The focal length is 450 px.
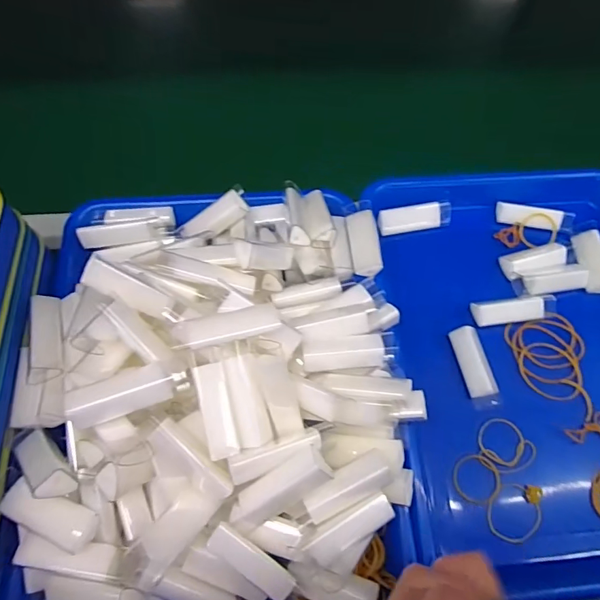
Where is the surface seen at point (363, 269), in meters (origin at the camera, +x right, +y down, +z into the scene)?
(0.051, -0.023, 0.354)

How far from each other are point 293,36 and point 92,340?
6.552 ft

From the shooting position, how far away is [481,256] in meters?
0.394

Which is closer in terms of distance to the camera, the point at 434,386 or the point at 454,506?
the point at 454,506

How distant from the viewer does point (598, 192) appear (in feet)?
1.346

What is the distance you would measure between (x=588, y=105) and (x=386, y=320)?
51.3 cm

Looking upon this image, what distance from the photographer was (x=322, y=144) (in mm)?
781

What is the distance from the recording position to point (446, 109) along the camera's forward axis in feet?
2.382

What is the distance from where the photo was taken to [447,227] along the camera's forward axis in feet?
1.343

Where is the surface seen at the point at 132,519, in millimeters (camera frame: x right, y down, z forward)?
(-103, 136, 267)

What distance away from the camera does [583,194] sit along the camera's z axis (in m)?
0.414

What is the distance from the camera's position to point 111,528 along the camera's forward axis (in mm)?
256

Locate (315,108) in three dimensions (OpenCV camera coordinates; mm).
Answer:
(27, -319, 771)

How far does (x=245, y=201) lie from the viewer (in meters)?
0.379

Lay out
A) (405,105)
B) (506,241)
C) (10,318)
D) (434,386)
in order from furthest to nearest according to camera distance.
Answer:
(405,105) → (506,241) → (434,386) → (10,318)

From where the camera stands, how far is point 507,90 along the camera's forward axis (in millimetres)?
677

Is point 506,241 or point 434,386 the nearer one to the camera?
point 434,386

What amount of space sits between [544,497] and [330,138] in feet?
2.102

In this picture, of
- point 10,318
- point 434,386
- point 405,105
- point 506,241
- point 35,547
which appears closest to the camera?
point 35,547

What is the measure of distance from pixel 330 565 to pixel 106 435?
0.478ft

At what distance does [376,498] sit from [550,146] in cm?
60.2

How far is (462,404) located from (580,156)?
477mm

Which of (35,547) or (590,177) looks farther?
(590,177)
